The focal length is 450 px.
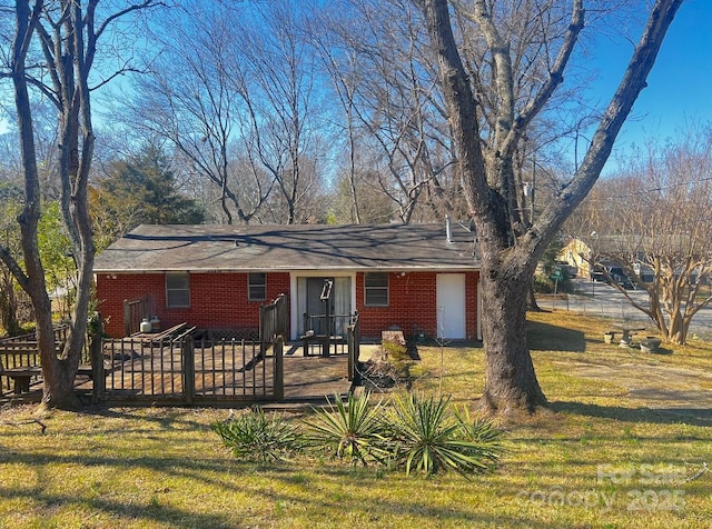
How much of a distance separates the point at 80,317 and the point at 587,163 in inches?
331

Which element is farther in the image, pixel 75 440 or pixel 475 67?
pixel 475 67

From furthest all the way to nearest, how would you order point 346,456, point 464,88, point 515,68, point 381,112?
point 381,112, point 515,68, point 464,88, point 346,456

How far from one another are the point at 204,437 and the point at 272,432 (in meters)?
1.15

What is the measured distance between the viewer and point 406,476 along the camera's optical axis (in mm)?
4621

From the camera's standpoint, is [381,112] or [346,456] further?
[381,112]

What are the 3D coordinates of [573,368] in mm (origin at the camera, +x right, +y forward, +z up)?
(5383, 11031, -2574)

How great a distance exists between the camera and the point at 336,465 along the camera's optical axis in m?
4.94

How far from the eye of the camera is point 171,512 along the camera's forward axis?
3.94 meters

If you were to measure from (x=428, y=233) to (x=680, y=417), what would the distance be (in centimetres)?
1064

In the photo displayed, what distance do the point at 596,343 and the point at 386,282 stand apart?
7.65 metres

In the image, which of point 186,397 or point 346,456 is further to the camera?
point 186,397

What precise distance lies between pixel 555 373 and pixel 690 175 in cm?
937

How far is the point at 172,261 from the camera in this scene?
14.6 metres

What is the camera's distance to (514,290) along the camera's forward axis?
21.2 feet

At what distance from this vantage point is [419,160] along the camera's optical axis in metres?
26.9

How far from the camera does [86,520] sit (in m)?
3.83

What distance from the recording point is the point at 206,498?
419cm

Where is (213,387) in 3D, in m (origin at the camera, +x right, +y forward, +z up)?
(-2.45, 7.65, -2.11)

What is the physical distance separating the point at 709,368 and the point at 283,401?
11.4 metres

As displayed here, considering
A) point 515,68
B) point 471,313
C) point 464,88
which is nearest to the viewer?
point 464,88

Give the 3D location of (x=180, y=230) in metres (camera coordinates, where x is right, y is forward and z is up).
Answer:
(-7.09, 18.05, 1.37)

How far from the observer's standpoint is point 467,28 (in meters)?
17.2
